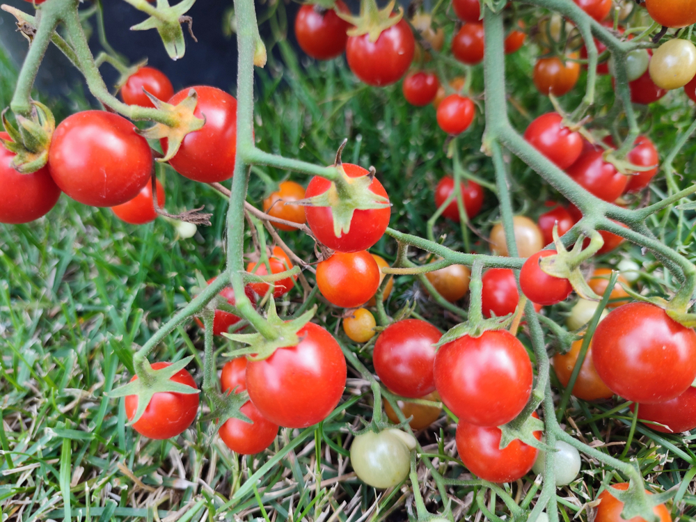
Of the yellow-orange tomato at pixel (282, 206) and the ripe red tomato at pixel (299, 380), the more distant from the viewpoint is the yellow-orange tomato.
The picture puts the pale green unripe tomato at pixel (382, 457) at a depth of 17.3 centimeters.
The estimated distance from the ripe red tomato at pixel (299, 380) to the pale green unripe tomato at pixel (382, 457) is 4.8 centimeters.
